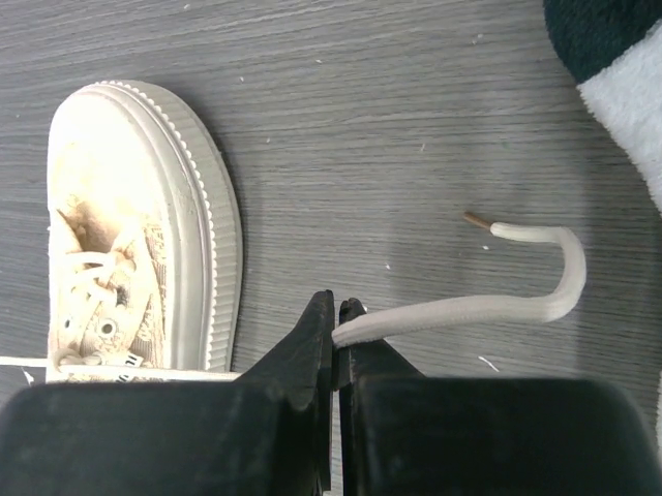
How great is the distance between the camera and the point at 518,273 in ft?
0.592

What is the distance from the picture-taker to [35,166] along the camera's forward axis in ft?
1.017

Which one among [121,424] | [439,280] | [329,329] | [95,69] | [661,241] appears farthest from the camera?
[95,69]

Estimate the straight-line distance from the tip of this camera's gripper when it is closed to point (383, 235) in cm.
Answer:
6.5

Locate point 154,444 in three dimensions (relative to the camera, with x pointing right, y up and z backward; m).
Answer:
(-0.013, -0.014, -0.032)

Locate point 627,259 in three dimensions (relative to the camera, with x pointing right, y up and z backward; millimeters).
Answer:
(112, -4, -163)

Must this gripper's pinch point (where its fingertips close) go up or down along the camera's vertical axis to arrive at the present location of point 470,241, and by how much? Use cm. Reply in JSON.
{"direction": "up", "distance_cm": 2.3}

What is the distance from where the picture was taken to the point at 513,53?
173mm

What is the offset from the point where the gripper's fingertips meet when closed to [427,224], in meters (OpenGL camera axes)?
(0.040, 0.030, -0.046)

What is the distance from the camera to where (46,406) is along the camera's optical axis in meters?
0.034

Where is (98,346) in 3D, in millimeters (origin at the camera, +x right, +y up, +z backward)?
(-109, -46, -213)

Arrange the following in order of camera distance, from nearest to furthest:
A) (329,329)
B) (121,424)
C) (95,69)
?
(121,424) < (329,329) < (95,69)

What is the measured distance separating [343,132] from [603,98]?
0.399 feet

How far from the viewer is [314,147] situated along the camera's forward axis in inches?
8.49

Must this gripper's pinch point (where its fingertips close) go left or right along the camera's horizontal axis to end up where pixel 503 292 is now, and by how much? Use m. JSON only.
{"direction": "right", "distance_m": 0.070}

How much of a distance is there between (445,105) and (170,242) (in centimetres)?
13.5

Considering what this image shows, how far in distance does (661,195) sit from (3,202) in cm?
39.0

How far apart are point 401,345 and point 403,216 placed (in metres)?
0.060

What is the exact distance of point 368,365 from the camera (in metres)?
0.088

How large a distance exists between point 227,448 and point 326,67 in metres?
0.202

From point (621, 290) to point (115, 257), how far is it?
0.213 meters

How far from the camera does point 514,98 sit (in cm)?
17.4

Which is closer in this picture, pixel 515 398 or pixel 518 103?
pixel 515 398

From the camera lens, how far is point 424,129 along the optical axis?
0.628ft

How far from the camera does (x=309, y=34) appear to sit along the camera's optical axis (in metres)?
0.211

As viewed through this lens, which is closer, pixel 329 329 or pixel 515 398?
pixel 515 398

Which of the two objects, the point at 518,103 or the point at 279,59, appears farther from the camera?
the point at 279,59
